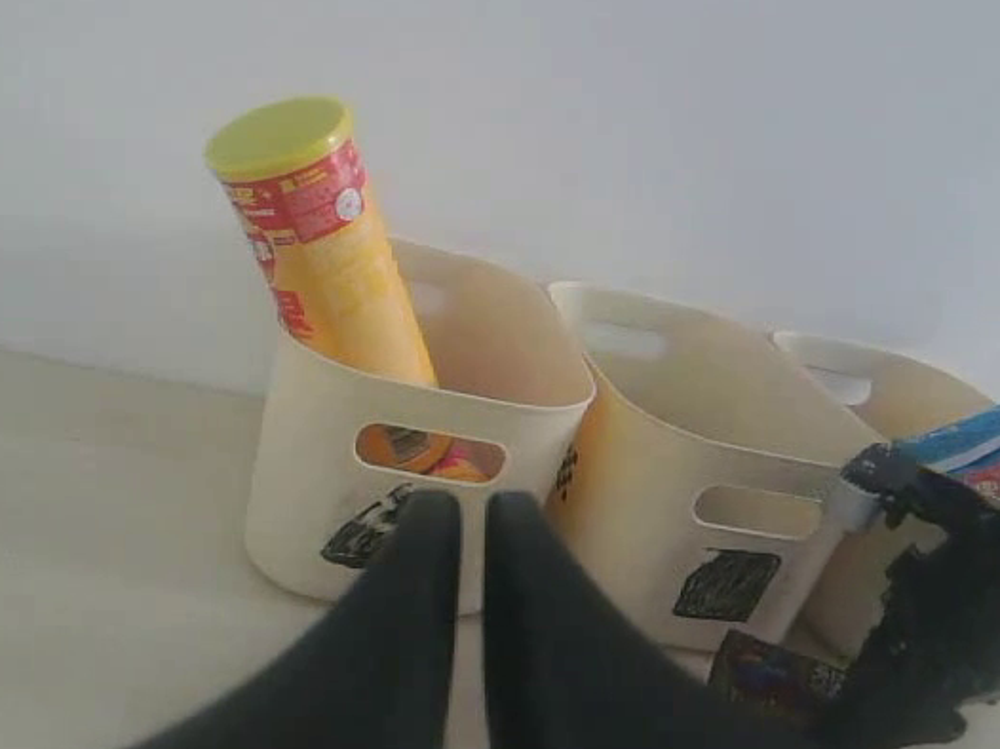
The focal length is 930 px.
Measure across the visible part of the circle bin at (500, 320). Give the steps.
Actual span ~ 15.1 cm
Edges: (268, 395), (553, 469)
Span in the image = sqrt((553 - 268)**2 + (469 - 395)**2) = 294 px
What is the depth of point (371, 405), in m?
0.445
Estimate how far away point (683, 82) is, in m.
0.630
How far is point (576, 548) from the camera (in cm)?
53.9
